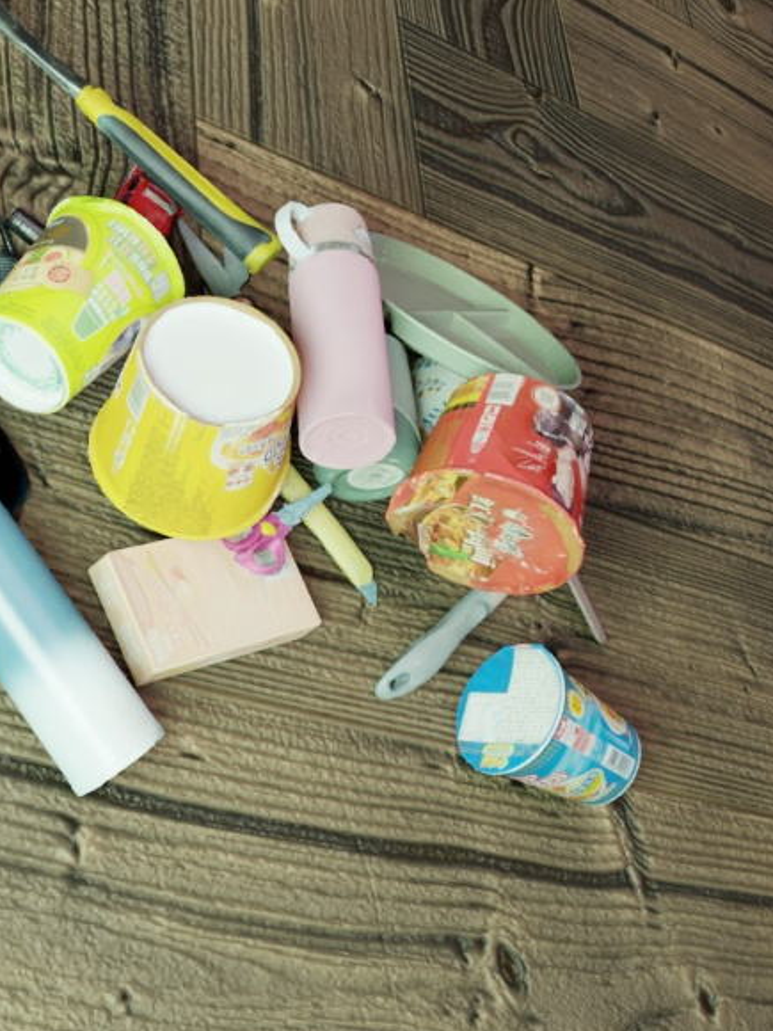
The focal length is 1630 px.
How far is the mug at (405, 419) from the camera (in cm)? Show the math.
Opposite edges: (409, 356), (332, 496)
Real size across the line of sight: about 12.0 cm
Size in pixels = sqrt((409 - 332)^2 + (496 - 356)^2) = 160 px
Depth = focal length * real size / size in pixels = 1630 * 12.0 / 160 = 122.2 cm
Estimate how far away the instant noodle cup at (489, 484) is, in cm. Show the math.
Opposite edges: (492, 374), (492, 593)
Real size across the line of sight: about 15.5 cm
Size in pixels = 593 - 374 = 219 px
Depth = focal length * real size / size in pixels = 1630 * 15.5 / 219 = 115.4 cm
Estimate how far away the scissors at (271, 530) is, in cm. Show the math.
Opposite edges: (226, 548), (332, 485)
Real size across the line of sight: about 8.6 cm
Size in pixels = sqrt((332 - 226)^2 + (548 - 485)^2) = 123 px
Depth = focal length * real size / size in pixels = 1630 * 8.6 / 123 = 114.0 cm
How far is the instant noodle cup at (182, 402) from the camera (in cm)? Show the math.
Opposite edges: (196, 296), (196, 540)
Real size across the line of sight: about 16.1 cm
Size in pixels = 540 - 296 = 244 px
Depth = focal length * real size / size in pixels = 1630 * 16.1 / 244 = 107.6 cm
